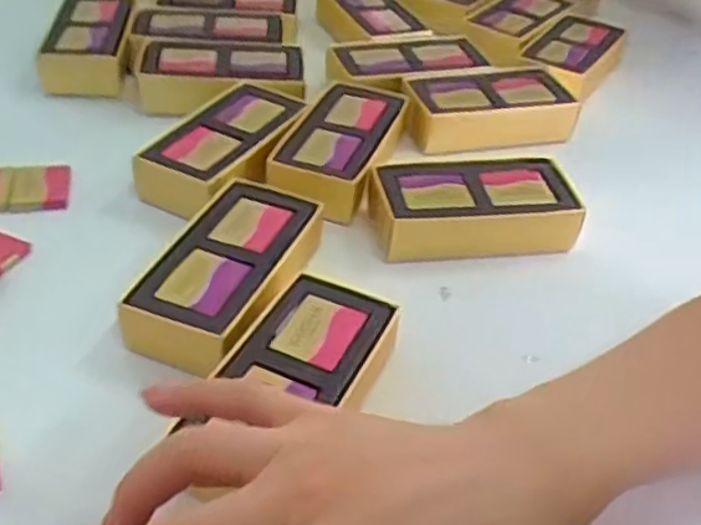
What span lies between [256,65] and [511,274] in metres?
0.234

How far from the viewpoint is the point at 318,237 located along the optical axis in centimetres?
41.7

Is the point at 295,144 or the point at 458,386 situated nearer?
the point at 458,386

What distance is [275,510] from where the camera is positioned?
224mm

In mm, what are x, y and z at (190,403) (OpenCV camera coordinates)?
(-57, 51, 270)

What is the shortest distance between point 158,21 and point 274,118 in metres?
0.155

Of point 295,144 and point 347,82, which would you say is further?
point 347,82

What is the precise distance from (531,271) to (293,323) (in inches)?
6.34

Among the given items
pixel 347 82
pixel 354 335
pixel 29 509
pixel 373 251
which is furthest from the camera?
pixel 347 82

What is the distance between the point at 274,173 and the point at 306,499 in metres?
0.253

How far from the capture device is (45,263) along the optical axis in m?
0.411

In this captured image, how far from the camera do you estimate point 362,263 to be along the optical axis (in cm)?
42.0

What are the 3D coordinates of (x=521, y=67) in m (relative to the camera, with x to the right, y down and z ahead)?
(0.128, -0.146, 0.567)

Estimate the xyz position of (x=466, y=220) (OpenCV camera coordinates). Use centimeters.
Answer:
(6.4, -2.3, 41.7)

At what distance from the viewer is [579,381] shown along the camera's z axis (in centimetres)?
28.9

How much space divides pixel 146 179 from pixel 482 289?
203 mm

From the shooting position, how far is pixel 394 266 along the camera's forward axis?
1.399 ft

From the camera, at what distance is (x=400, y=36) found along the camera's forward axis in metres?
0.585

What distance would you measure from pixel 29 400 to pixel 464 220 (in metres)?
0.237

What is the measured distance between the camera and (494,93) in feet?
1.722

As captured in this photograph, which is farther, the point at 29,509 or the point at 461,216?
the point at 461,216

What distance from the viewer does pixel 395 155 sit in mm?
518

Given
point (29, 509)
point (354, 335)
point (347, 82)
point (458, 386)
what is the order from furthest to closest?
point (347, 82), point (458, 386), point (354, 335), point (29, 509)
